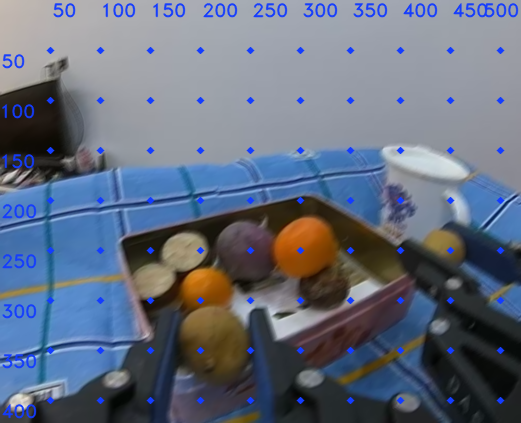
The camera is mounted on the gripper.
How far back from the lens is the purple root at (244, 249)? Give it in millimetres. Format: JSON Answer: {"answer_mm": 242}
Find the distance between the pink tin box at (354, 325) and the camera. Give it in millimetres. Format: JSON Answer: {"answer_mm": 187}
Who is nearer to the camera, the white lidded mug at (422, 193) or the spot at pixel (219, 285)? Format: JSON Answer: {"answer": "spot at pixel (219, 285)"}
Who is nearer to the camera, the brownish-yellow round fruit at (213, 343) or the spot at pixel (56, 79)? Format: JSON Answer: {"answer": "brownish-yellow round fruit at (213, 343)"}
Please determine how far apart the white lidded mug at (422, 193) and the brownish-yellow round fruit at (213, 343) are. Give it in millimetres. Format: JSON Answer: {"answer_mm": 255}
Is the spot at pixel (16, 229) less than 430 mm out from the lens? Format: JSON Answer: {"answer": true}
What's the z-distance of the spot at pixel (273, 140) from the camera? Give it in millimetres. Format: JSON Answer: {"answer_mm": 1283}
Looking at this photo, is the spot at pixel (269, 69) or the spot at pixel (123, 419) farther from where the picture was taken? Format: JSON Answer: {"answer": "spot at pixel (269, 69)"}
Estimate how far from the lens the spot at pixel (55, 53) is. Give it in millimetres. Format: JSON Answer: {"answer_mm": 1359}
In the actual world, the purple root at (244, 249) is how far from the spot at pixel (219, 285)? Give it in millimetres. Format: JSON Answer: {"answer_mm": 37}
